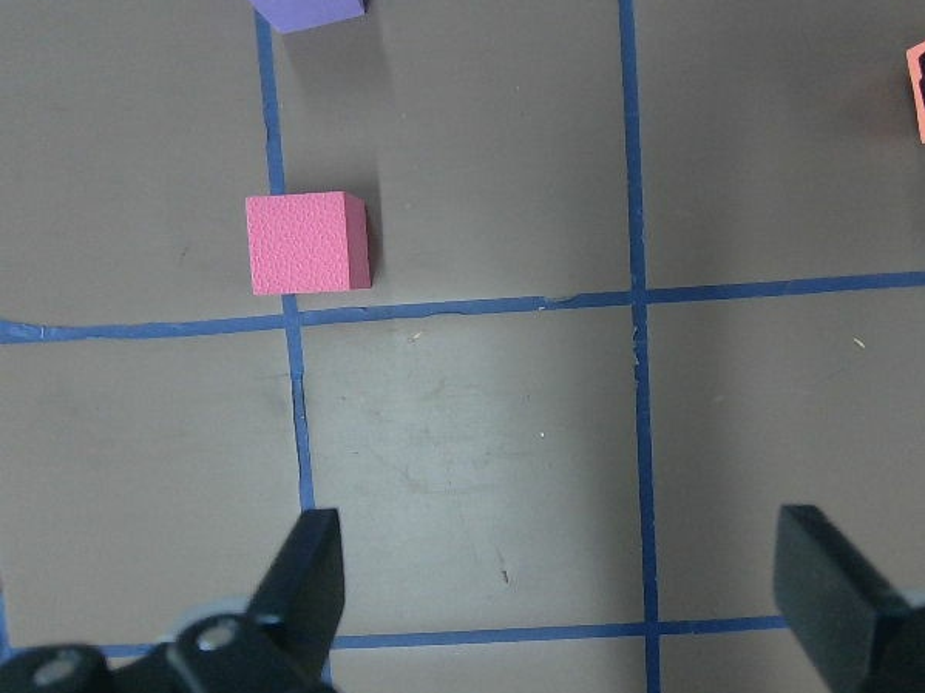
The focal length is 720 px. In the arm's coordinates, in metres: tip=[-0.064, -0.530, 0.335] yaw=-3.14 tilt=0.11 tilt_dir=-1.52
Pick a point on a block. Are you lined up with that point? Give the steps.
Block: at (306, 238)
Where the gripper would land: (538, 351)
Gap right in the picture ≈ -0.138 m
Gap up in the picture ≈ 0.076 m
Picture right, in the arm's axes = (cos(yaw), sin(yaw)) = (cos(-3.14), sin(-3.14)) = (-1.000, -0.002)
Picture up, in the arm's axes = (-sin(yaw), cos(yaw)) = (0.002, -1.000)
Move = gap right × picture right + gap up × picture up = -0.138 × (-1.000, -0.002) + 0.076 × (0.002, -1.000) = (0.138, -0.076) m
Target = tip + move = (-0.064, -0.530) + (0.138, -0.076) = (0.074, -0.606) m
Distance to move = √(0.138² + (-0.076)²) = 0.158 m
Lined up (within 0.02 m)? 0.158 ≥ 0.02, so no
